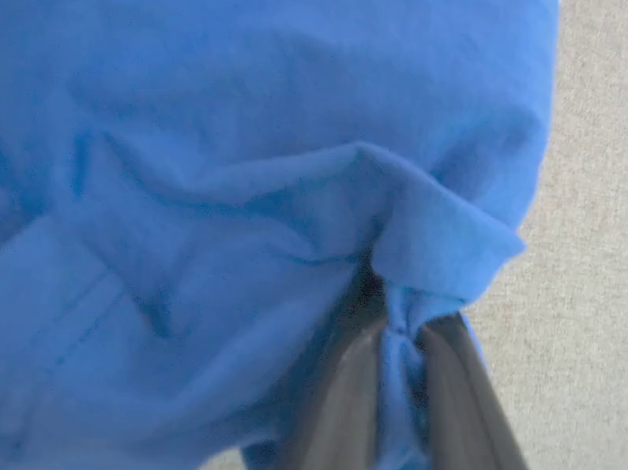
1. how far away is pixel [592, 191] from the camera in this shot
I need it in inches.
Roughly 6.6 in from the viewpoint.
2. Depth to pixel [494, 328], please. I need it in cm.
I'd say 16.1 cm.
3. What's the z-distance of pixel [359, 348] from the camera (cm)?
It's about 7.2 cm away.
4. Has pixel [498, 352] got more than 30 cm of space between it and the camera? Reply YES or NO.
NO
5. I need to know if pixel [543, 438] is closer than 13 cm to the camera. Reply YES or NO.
NO
